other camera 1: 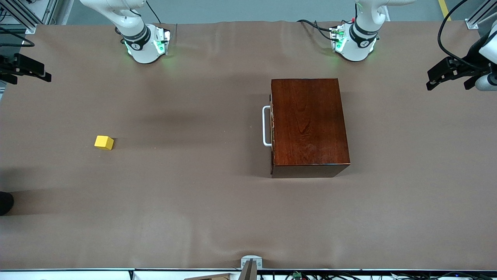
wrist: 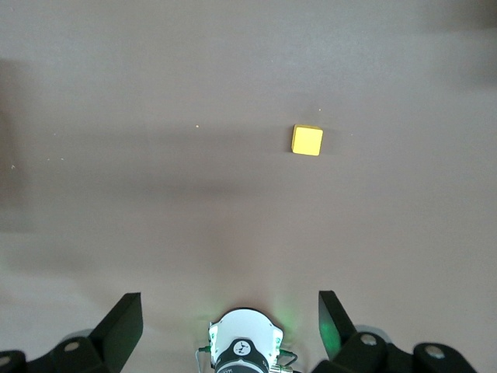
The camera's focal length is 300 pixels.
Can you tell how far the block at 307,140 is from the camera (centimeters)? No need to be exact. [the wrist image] Its depth is about 57 centimeters.
